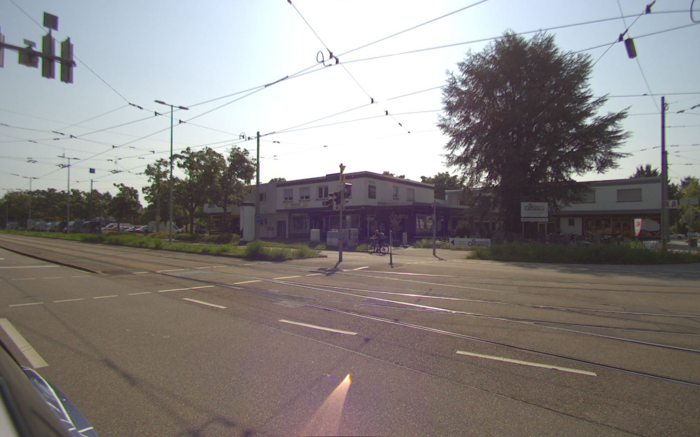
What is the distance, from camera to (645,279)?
38.0 ft

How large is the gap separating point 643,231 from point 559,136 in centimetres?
1904

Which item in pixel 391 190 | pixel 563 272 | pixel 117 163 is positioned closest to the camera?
pixel 563 272

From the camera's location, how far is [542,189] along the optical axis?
32140 mm

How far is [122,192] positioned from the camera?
65496 millimetres

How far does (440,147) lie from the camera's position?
34578 millimetres

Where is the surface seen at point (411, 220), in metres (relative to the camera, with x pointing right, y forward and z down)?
(6.68, 36.34, 0.27)

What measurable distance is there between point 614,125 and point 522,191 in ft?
26.9

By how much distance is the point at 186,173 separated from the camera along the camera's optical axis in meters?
40.4

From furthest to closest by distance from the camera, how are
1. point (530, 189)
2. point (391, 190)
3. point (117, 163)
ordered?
1. point (391, 190)
2. point (530, 189)
3. point (117, 163)

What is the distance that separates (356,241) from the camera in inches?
1140

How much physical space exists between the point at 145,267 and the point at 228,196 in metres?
28.0

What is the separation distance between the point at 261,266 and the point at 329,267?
290 centimetres

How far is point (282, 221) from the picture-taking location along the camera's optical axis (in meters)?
47.0

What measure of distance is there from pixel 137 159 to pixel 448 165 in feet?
89.7

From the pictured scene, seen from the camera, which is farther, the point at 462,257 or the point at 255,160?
the point at 255,160

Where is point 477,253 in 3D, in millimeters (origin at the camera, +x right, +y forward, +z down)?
(7986, 21925, 2104)

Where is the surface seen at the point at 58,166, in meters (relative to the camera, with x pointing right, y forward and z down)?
(-19.16, 24.33, -3.31)

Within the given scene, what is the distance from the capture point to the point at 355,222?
4504 centimetres

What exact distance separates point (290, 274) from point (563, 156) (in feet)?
79.6

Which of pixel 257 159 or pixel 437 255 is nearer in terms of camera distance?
pixel 437 255

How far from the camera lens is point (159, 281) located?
10.7 m

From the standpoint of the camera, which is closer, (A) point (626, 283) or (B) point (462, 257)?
(A) point (626, 283)
